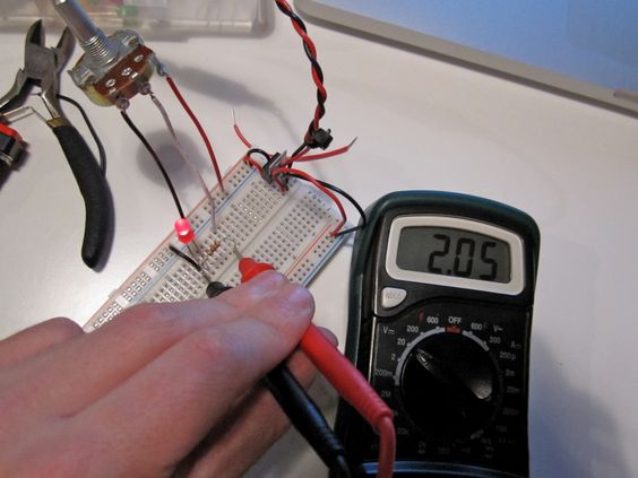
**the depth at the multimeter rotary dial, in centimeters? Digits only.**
32.3

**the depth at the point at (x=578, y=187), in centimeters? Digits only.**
40.3

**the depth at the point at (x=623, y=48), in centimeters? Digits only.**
40.0

